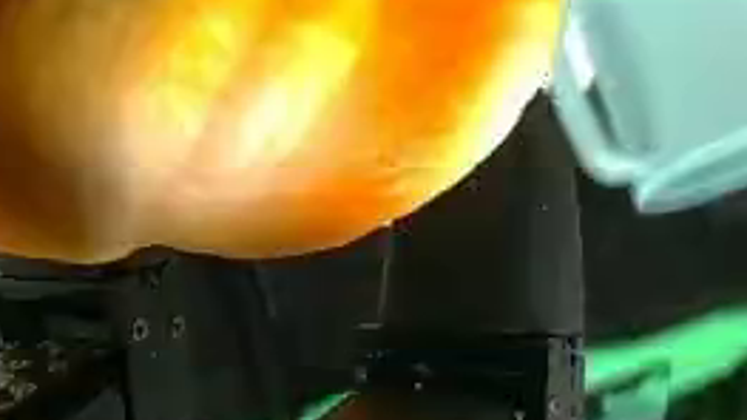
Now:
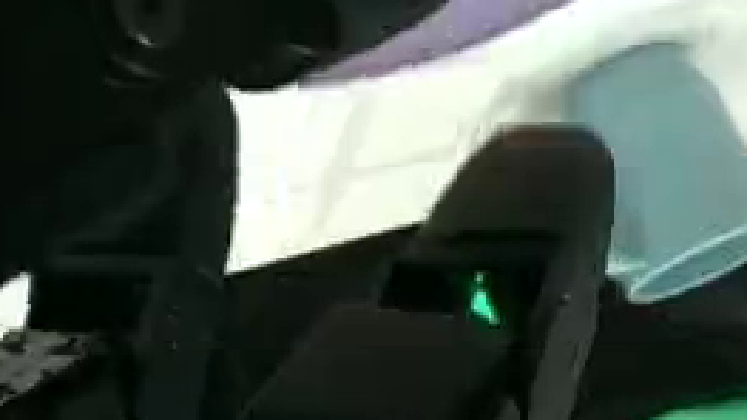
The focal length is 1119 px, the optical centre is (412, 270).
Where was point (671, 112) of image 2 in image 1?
out of view
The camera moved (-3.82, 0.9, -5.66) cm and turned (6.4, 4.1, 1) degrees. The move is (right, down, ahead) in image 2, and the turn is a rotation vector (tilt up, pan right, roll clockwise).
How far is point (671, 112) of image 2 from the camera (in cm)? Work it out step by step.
In image 1: out of view, so can't triangulate
Estimated depth ≈ 47.8 cm
